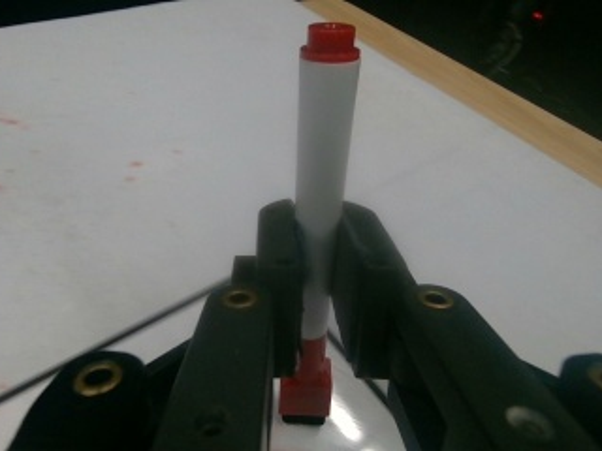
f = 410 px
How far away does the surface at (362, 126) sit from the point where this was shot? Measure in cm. Somewhere near 26.9 centimetres.
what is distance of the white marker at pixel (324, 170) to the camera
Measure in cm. 8.5 centimetres.
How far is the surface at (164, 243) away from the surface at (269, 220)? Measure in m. Somewhere around 0.105 metres.
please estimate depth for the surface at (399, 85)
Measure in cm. Around 31.3 centimetres.
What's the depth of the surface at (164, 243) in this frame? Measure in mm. It's roughly 184 millimetres from the lens.
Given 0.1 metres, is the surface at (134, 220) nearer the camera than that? nope
